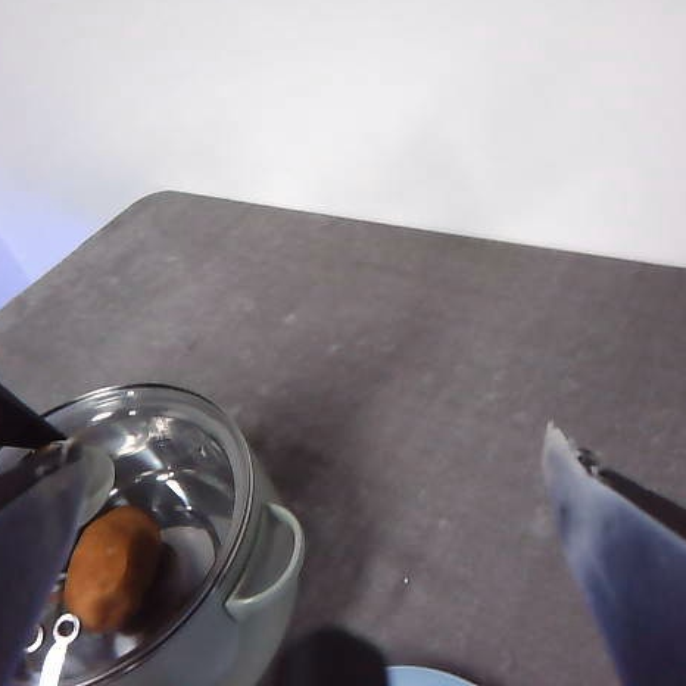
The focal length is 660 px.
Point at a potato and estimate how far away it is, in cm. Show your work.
Location: (111, 571)
Opposite edges: (83, 624), (140, 510)
Apparent size = sqrt((140 - 83)**2 + (624 - 510)**2) = 127 px
Physical size ~ 8.7 cm
Depth = focal length * physical size / apparent size = 660 * 8.7 / 127 = 45.2 cm
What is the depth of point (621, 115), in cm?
61.7
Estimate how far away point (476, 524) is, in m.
0.53
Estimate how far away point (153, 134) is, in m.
1.00
